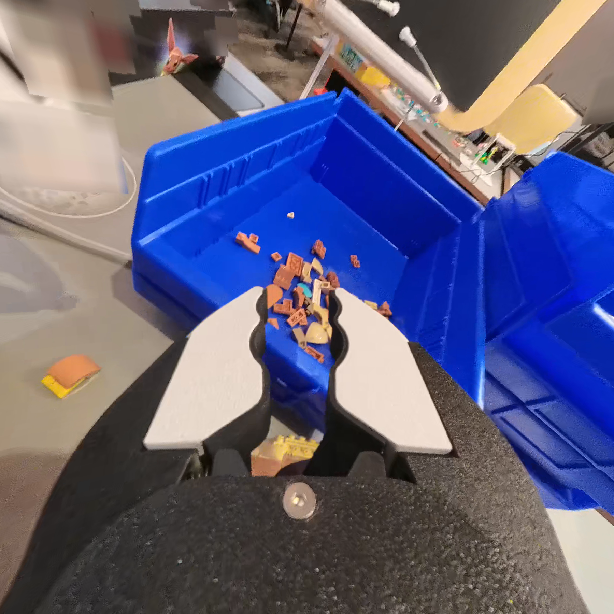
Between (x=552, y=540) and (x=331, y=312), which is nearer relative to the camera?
(x=552, y=540)

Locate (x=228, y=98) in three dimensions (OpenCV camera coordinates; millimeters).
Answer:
(-126, -329, 436)

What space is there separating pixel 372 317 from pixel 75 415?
18.9 cm

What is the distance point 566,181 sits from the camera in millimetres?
254

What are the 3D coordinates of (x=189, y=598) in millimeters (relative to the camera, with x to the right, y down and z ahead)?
(-17, 42, 38)

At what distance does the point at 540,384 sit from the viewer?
7.92 inches

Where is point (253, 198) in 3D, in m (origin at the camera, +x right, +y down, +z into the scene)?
(-0.052, -0.103, 0.262)

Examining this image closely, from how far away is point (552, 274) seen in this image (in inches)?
7.40

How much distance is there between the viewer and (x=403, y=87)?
1.226 feet

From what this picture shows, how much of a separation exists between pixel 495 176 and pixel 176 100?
1.86m

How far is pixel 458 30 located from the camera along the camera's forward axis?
339 millimetres

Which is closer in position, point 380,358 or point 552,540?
point 552,540

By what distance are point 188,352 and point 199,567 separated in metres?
0.06

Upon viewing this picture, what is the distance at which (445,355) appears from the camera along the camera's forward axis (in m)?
0.19

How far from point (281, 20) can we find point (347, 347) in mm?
4847

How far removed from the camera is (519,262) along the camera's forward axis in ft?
0.75

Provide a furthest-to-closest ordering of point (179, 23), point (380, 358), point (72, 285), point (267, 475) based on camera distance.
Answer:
point (179, 23), point (72, 285), point (267, 475), point (380, 358)

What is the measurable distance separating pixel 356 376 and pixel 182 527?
53mm

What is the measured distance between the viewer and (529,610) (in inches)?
1.56

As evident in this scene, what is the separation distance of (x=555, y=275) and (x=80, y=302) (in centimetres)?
32.9

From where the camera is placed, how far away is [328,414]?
0.08 metres

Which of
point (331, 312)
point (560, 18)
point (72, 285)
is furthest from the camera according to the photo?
point (560, 18)

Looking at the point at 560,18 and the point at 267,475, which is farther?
the point at 560,18
